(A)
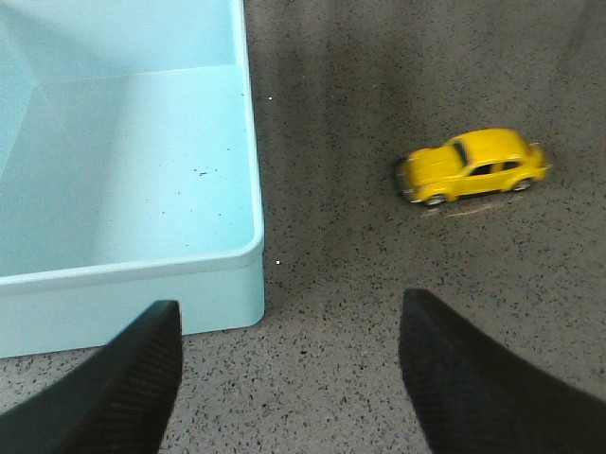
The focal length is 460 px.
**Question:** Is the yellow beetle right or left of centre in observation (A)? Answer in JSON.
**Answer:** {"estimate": "right"}

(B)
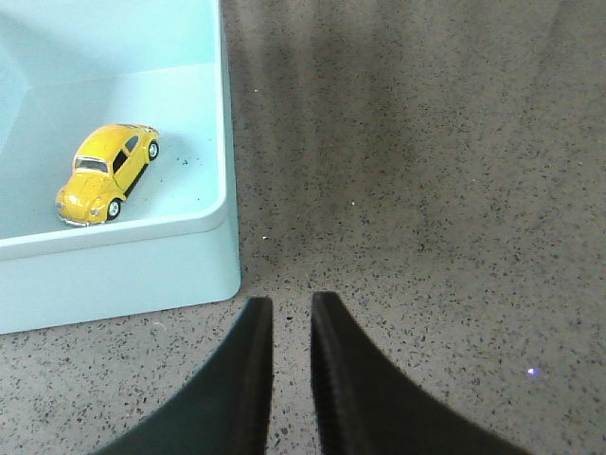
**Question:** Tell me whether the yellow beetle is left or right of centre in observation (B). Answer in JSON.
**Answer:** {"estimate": "left"}

